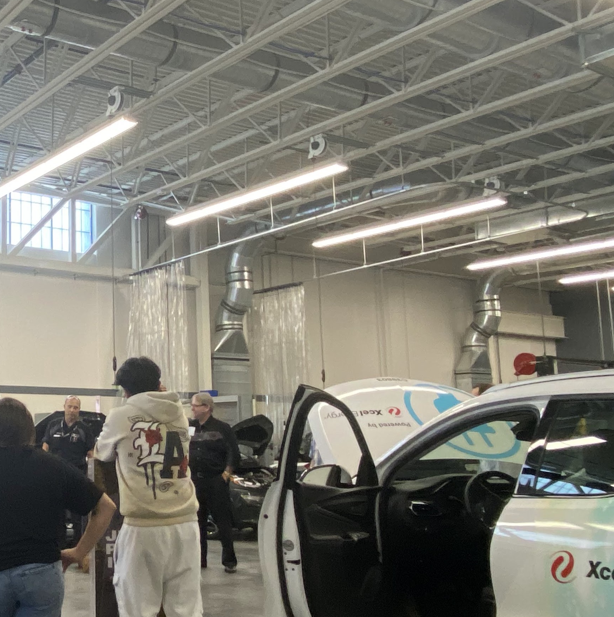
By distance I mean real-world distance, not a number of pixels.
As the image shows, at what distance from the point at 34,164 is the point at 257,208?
607 centimetres

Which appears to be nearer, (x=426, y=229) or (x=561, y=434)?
(x=561, y=434)

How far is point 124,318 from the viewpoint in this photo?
625 inches

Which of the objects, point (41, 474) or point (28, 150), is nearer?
point (41, 474)

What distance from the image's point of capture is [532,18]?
28.5 feet

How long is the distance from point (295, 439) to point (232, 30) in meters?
6.05

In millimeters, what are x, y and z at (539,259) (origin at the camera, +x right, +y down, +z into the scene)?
(3969, -838, 15426)

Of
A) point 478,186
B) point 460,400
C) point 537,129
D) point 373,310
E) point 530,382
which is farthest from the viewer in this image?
point 373,310

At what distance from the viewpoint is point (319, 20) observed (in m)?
9.71

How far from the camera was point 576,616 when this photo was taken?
9.94 ft

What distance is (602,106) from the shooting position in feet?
34.0

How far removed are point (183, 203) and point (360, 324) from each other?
16.1 feet

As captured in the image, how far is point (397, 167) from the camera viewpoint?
44.7 ft

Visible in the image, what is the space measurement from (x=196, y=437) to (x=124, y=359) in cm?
889

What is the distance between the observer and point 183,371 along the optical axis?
1478 cm

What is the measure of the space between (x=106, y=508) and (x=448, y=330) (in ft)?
58.5

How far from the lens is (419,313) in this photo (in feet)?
66.1

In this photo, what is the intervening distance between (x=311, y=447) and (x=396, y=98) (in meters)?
4.05

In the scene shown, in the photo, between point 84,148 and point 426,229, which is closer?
point 84,148

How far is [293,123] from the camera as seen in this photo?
37.1ft

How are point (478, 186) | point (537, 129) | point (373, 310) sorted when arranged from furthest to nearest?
point (373, 310), point (478, 186), point (537, 129)

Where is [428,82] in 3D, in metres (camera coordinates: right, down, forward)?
(1.28, -2.39, 9.47)

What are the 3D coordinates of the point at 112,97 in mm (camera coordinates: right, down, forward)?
(-2138, -2311, 9731)
